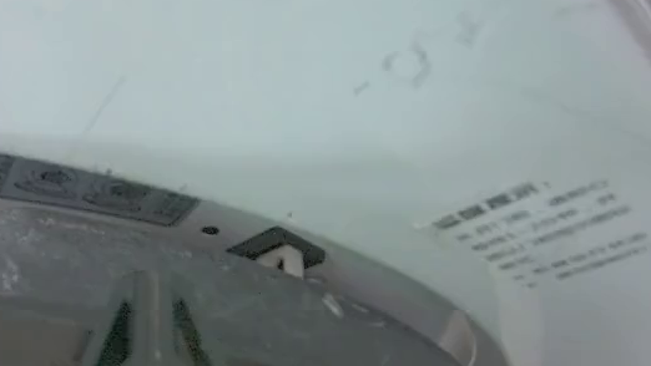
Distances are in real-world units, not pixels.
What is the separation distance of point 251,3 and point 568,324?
0.465 feet

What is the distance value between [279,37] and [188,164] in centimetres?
3.2

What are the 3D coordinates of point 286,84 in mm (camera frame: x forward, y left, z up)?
(98, 6, 15)

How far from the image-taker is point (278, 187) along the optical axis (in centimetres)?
11.9

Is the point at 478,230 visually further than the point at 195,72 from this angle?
Yes

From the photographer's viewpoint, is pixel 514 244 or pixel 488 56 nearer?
pixel 488 56

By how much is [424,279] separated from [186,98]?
0.273 ft

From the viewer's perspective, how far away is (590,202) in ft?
0.45

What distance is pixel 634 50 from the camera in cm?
10.5

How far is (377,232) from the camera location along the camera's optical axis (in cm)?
13.6

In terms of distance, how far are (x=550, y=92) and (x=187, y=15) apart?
5.7cm

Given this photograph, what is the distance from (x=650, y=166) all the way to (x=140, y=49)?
9.3cm

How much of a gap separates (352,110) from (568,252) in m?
0.07

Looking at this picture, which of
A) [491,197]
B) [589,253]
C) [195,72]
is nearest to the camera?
[195,72]

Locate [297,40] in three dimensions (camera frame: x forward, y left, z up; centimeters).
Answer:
(9.1, 0.4, 2.0)

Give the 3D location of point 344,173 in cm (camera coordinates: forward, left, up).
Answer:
(11.9, -0.3, 0.2)

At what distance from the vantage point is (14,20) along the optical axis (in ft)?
0.26

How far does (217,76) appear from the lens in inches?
3.72

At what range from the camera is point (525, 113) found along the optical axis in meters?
0.11

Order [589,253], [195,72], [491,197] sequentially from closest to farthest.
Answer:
[195,72] → [491,197] → [589,253]

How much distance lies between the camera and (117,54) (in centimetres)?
8.7

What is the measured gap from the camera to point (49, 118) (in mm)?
96

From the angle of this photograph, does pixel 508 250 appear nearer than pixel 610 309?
Yes
